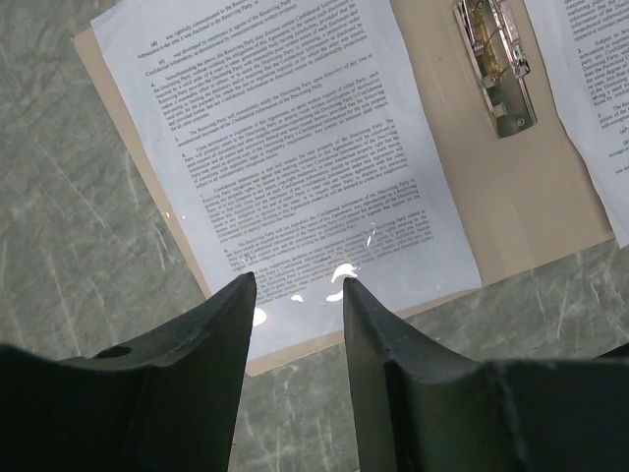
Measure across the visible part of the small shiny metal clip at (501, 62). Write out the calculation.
Real size ~ 3.6 cm
Endpoints: (475, 71), (525, 55)
Size in the image = sqrt((525 - 475)**2 + (71 - 55)**2) = 52 px
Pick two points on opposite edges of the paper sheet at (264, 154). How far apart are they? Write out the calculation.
Real size ~ 20.7 cm
Endpoints: (163, 188), (421, 104)
Size in the image = sqrt((421 - 163)**2 + (188 - 104)**2) = 271 px
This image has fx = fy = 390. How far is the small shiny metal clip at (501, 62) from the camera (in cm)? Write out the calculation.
Depth = focal length * real size / size in the image = 390 * 3.6 / 52 = 27.0 cm
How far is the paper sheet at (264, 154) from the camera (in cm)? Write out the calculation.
Depth = focal length * real size / size in the image = 390 * 20.7 / 271 = 29.8 cm
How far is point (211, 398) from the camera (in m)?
0.090
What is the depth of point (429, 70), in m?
0.275
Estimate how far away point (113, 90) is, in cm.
29.3
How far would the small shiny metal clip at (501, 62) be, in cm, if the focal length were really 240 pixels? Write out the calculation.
Depth = focal length * real size / size in the image = 240 * 3.6 / 52 = 16.6 cm
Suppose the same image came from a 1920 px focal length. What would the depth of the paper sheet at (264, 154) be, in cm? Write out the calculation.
Depth = focal length * real size / size in the image = 1920 * 20.7 / 271 = 146.7 cm
